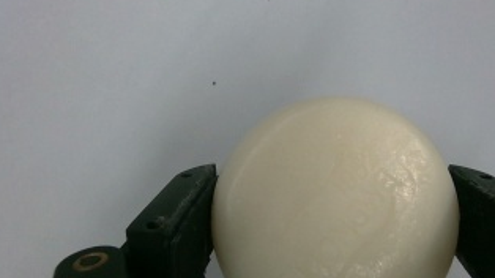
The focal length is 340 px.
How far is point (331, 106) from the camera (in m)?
0.086
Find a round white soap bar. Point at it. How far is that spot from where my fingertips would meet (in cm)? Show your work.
Where the fingertips would meet: pixel (332, 185), depth ~ 11.2 cm
Round white soap bar: pixel (336, 209), depth ~ 7.8 cm
Forward = object depth - fingertip depth = 7.8 - 11.2 = -3.4 cm
Right of the fingertips ~ -0.2 cm
Down from the fingertips ~ 0.3 cm
Distance = sqrt(forward**2 + right**2 + down**2) = sqrt((-3.4)**2 + (-0.2)**2 + 0.3**2) = 3.4 cm
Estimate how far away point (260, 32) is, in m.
0.149
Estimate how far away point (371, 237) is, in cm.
7.7
